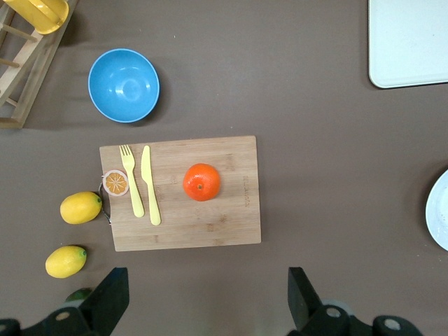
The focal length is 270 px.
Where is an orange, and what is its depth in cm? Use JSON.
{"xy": [201, 180], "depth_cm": 52.2}
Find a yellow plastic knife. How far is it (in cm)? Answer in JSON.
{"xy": [147, 171], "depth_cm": 57.2}
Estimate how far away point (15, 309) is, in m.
0.65
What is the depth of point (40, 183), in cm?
59.5
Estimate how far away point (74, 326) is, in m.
0.10
